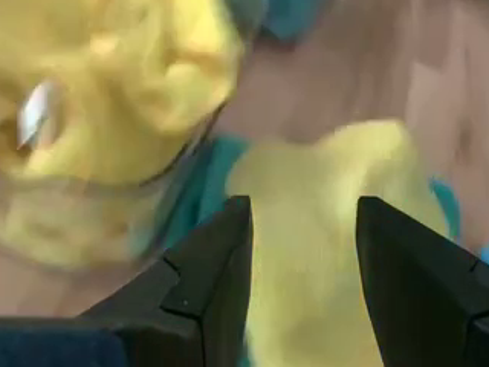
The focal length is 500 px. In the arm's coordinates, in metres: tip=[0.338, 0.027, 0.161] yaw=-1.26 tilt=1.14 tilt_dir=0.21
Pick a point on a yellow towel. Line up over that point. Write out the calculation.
Yellow towel: at (317, 366)
Going straight down, the gripper lands: below the image
Gap right in the image: about 0.039 m
Gap up in the image: about 0.017 m
Image right, in the arm's axes = (cos(yaw), sin(yaw)) = (cos(-1.26), sin(-1.26)) = (0.306, -0.952)
Image up, in the arm's axes = (-sin(yaw), cos(yaw)) = (0.952, 0.306)
Move = gap right * image right + gap up * image up = 0.039 * (0.306, -0.952) + 0.017 * (0.952, 0.306) = (0.028, -0.032) m
Target = tip + move = (0.338, 0.027) + (0.028, -0.032) = (0.366, -0.005) m
Distance to move = sqrt(0.028^2 + (-0.032)^2) = 0.043 m
Lined up to begin with (within 0.02 m)? 0.043 >= 0.02, so no
